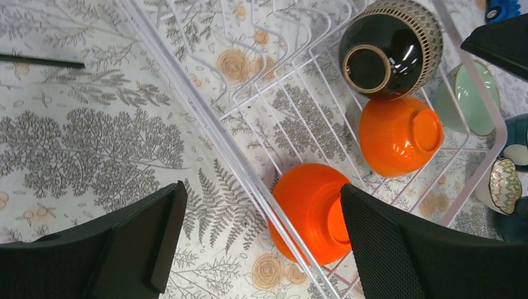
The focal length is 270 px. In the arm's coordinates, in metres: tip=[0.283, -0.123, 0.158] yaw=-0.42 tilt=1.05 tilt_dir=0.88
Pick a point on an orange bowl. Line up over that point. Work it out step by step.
Orange bowl: pixel (400, 124)
Going straight down, the gripper lands at: (202, 184)
Gap right in the picture ≈ 0.216 m
Gap up in the picture ≈ 0.071 m
Picture right, in the arm's axes = (cos(yaw), sin(yaw)) = (cos(-0.42), sin(-0.42)) = (0.913, -0.408)
Picture up, in the arm's axes = (-sin(yaw), cos(yaw)) = (0.408, 0.913)
Move = gap right × picture right + gap up × picture up = 0.216 × (0.913, -0.408) + 0.071 × (0.408, 0.913) = (0.226, -0.023) m
New position = tip + move = (0.283, -0.123) + (0.226, -0.023) = (0.509, -0.146) m
Distance to move = √(0.226² + (-0.023)²) = 0.227 m
Lined up to begin with (within 0.02 m)? 0.227 ≥ 0.02, so no
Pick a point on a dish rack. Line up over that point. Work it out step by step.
Dish rack: pixel (294, 77)
Going straight down, the gripper lands at: (202, 184)
Gap right in the picture ≈ 0.112 m
Gap up in the picture ≈ 0.135 m
Picture right, in the arm's axes = (cos(yaw), sin(yaw)) = (cos(-0.42), sin(-0.42)) = (0.913, -0.408)
Picture up, in the arm's axes = (-sin(yaw), cos(yaw)) = (0.408, 0.913)
Move = gap right × picture right + gap up × picture up = 0.112 × (0.913, -0.408) + 0.135 × (0.408, 0.913) = (0.157, 0.078) m
New position = tip + move = (0.283, -0.123) + (0.157, 0.078) = (0.440, -0.045) m
Distance to move = √(0.157² + 0.078²) = 0.175 m
Lined up to begin with (within 0.02 m)? 0.175 ≥ 0.02, so no
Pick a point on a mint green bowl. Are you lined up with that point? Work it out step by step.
Mint green bowl: pixel (480, 124)
Going straight down, the gripper lands at: (202, 184)
Gap right in the picture ≈ 0.417 m
Gap up in the picture ≈ 0.093 m
Picture right, in the arm's axes = (cos(yaw), sin(yaw)) = (cos(-0.42), sin(-0.42)) = (0.913, -0.408)
Picture up, in the arm's axes = (-sin(yaw), cos(yaw)) = (0.408, 0.913)
Move = gap right × picture right + gap up × picture up = 0.417 × (0.913, -0.408) + 0.093 × (0.408, 0.913) = (0.419, -0.085) m
New position = tip + move = (0.283, -0.123) + (0.419, -0.085) = (0.702, -0.208) m
Distance to move = √(0.419² + (-0.085)²) = 0.428 m
Lined up (within 0.02 m)? 0.428 ≥ 0.02, so no
